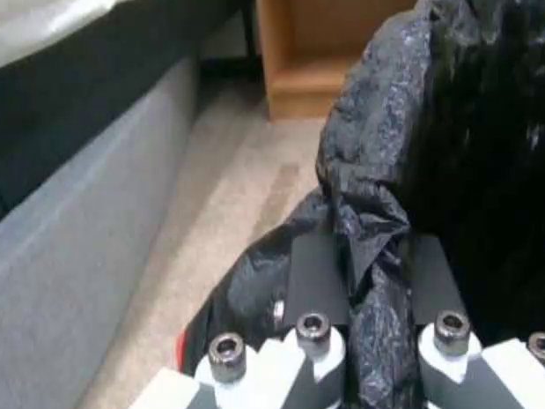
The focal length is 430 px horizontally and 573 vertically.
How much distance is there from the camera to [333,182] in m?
0.12

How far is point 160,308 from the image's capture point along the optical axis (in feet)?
2.12

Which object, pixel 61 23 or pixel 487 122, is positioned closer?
pixel 487 122

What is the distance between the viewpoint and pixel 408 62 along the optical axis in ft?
0.41

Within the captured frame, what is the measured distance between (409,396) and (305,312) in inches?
1.04

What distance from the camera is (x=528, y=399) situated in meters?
0.06

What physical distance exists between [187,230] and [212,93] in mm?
599

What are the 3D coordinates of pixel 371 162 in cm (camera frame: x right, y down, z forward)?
(2.6, -0.8, 11.3)

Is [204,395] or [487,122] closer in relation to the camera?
[204,395]

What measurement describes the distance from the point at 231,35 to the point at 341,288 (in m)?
1.34

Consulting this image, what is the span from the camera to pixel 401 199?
0.11 metres

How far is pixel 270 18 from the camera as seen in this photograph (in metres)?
1.06

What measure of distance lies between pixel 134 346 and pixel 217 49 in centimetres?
96.3

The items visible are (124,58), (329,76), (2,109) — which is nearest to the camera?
(2,109)

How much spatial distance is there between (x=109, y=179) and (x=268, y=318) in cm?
53.5

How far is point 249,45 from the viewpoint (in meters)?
1.37

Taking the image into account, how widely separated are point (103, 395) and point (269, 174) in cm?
45.9

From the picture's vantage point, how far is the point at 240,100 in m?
1.25

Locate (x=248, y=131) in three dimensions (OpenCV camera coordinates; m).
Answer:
(-0.055, -0.134, 1.079)

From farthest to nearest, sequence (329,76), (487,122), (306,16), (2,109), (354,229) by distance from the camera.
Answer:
(306,16), (329,76), (2,109), (487,122), (354,229)

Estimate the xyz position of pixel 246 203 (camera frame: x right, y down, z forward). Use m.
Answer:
(-0.048, -0.002, 0.830)

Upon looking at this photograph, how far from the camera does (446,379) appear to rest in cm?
8.2

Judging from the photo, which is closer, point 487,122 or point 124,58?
point 487,122
